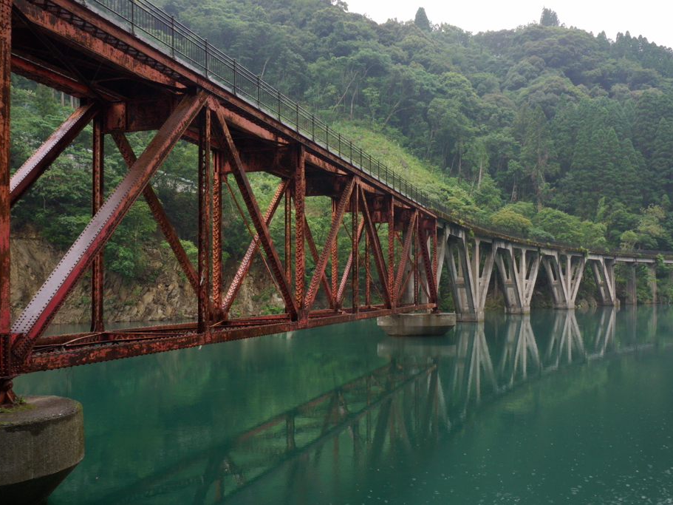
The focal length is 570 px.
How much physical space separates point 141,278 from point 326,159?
28159 mm

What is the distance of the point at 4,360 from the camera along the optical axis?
23.0 ft

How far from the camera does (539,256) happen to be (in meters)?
61.2

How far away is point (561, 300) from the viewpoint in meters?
67.1

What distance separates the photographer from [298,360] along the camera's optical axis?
27.8m

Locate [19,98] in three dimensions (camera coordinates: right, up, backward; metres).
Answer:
(-23.61, 11.45, -41.92)

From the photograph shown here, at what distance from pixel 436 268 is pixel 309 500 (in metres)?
30.0

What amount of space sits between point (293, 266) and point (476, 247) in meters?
22.0

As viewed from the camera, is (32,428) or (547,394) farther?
(547,394)

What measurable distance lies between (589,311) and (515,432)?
186 ft

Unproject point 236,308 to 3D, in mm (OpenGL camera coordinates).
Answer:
(-8309, -4676, -47025)

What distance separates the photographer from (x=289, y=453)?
13.3m

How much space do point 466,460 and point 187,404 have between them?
29.7ft

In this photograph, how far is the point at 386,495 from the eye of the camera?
35.2ft

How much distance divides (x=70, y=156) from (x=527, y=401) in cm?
3741

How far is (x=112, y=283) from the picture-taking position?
4167 centimetres

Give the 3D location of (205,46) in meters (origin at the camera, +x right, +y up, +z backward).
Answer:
(-2.90, 4.58, -12.53)

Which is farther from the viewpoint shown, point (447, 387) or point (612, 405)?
point (447, 387)

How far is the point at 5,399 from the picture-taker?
293 inches

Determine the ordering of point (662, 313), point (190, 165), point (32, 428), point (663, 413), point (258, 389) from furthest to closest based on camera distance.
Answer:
point (662, 313)
point (190, 165)
point (258, 389)
point (663, 413)
point (32, 428)

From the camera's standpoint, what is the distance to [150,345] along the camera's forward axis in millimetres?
9544

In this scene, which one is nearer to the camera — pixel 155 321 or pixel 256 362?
pixel 256 362

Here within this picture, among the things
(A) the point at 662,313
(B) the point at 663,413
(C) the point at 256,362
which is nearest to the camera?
(B) the point at 663,413
